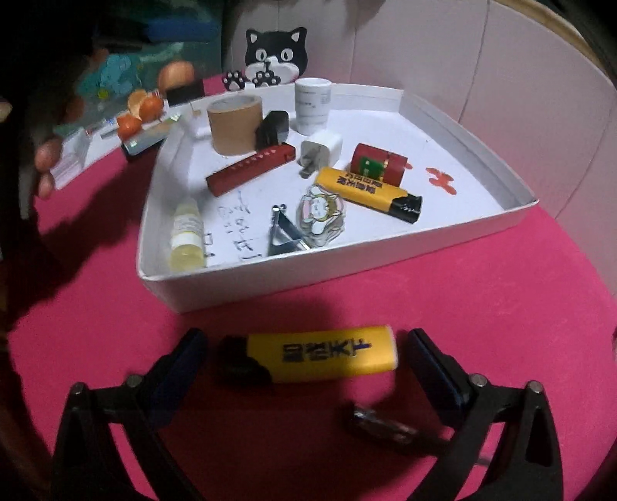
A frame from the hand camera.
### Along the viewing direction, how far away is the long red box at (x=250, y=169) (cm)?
17.1

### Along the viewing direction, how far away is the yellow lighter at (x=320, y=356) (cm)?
9.3

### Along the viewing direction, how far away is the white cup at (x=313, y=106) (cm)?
18.9

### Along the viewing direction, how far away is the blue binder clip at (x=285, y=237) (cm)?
11.6

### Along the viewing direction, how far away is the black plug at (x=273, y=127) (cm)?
18.1

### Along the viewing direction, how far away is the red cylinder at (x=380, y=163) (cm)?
15.4

